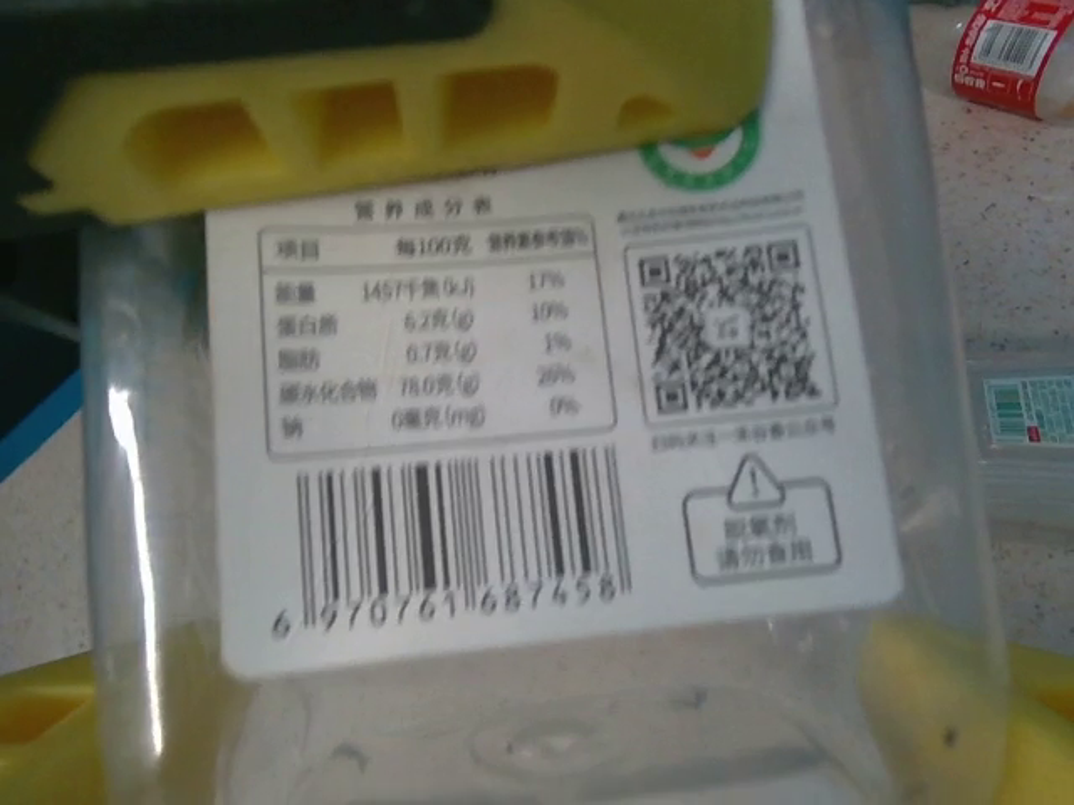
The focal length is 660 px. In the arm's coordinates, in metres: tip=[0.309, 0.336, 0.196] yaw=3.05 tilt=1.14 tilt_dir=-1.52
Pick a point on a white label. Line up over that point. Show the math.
White label: pixel (542, 403)
Going straight down, the gripper lands at: (549, 653)
Gap right in the picture: about 0.013 m
Gap up in the picture: about 0.009 m
Picture right, in the arm's axes = (cos(yaw), sin(yaw)) = (cos(3.05), sin(3.05)) = (-0.996, 0.091)
Picture up, in the arm's axes = (-sin(yaw), cos(yaw)) = (-0.091, -0.996)
Move = gap right * picture right + gap up * picture up = 0.013 * (-0.996, 0.091) + 0.009 * (-0.091, -0.996) = (-0.014, -0.008) m
New position = tip + move = (0.309, 0.336) + (-0.014, -0.008) = (0.295, 0.328) m
Length of the move = sqrt((-0.014)^2 + (-0.008)^2) = 0.016 m
Lined up already (within 0.02 m)? 0.016 < 0.02, so yes
